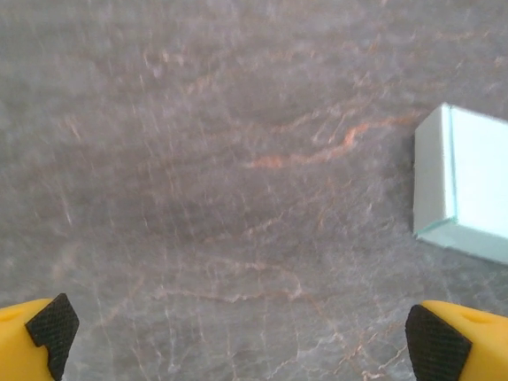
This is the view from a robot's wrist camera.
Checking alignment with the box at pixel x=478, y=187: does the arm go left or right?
Right!
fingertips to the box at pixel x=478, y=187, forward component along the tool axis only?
0.156 m.
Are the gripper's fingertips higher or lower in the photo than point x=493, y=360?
Higher.
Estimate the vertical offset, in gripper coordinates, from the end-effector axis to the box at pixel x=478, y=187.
Down 0.035 m.
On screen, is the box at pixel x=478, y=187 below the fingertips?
No.
